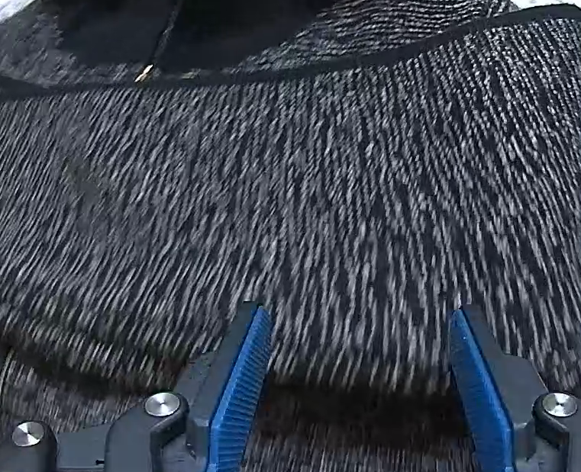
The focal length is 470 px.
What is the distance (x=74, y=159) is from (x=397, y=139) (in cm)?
16.1

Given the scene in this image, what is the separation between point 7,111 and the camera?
0.818 feet

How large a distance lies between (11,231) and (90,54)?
5.45 inches

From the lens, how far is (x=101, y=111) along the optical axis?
0.232m

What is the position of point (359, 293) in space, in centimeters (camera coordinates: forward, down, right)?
(15.2, 1.9, 2.2)

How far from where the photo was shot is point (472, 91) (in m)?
0.171

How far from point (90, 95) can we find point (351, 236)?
0.574 feet

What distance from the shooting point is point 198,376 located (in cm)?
8.6

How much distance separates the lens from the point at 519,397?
0.238ft

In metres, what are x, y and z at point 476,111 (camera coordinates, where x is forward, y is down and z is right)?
(0.167, -0.048, 0.071)

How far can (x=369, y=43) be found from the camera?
0.734 ft

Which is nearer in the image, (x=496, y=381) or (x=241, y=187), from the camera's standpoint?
(x=496, y=381)

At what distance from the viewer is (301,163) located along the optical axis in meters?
0.192

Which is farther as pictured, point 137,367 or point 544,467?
point 137,367

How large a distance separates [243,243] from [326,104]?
7.6 centimetres

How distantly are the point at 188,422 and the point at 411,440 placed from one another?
0.092 m

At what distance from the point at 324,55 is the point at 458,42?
0.246 feet

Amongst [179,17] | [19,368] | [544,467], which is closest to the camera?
[544,467]

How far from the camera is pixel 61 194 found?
21.6 centimetres

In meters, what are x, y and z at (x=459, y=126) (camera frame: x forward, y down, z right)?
(0.167, -0.042, 0.064)

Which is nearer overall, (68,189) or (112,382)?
(112,382)

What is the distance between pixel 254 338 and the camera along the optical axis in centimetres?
10.2

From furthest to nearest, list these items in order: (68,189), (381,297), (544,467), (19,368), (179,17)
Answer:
(179,17), (68,189), (19,368), (381,297), (544,467)
